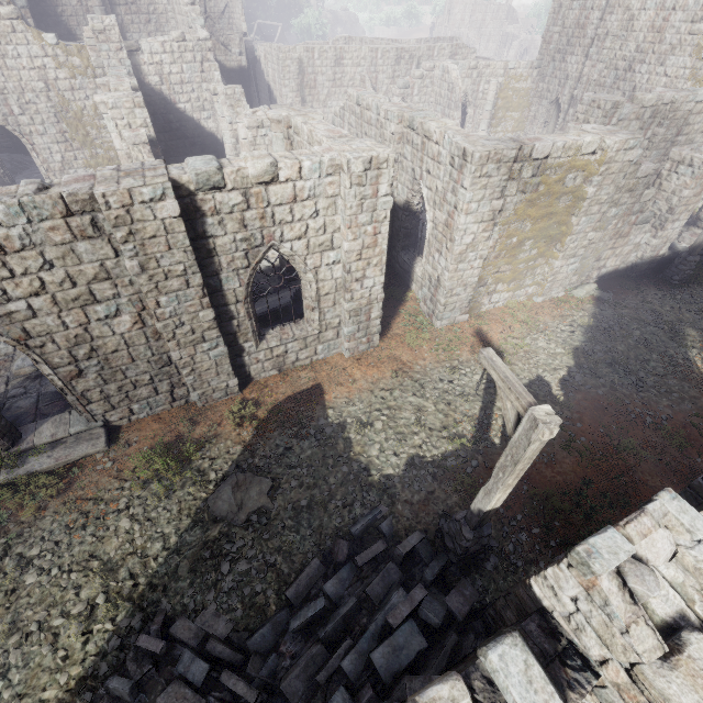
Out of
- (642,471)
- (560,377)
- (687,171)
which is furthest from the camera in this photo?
(687,171)

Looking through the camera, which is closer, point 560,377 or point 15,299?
point 15,299

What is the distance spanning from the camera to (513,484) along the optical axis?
557 centimetres

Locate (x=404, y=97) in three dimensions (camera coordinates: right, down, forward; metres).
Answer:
(3.89, -18.58, 25.69)

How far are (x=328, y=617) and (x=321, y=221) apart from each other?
8.58 metres

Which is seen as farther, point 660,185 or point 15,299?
point 660,185

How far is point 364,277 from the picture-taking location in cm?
1030

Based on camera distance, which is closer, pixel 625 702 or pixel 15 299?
pixel 625 702

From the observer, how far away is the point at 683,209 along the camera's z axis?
1396cm

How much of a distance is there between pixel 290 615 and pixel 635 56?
3432 centimetres

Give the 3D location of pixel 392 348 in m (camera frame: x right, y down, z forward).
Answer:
(1.48, -0.10, 12.62)

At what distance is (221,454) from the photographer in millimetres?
9570

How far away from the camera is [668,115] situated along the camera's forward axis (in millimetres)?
16984

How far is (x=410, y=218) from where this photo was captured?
1440cm

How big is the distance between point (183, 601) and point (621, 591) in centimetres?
753

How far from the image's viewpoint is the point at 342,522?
820cm

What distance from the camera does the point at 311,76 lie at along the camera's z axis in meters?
25.9

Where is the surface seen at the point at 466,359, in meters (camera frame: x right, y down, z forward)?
(3.96, 0.28, 12.13)

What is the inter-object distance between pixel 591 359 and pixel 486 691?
1124cm

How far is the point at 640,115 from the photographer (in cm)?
1678

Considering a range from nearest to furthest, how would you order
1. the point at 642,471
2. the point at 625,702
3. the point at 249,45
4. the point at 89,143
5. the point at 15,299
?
the point at 625,702 < the point at 15,299 < the point at 642,471 < the point at 89,143 < the point at 249,45

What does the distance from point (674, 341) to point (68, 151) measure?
31720 millimetres

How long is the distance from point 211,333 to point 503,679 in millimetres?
8601
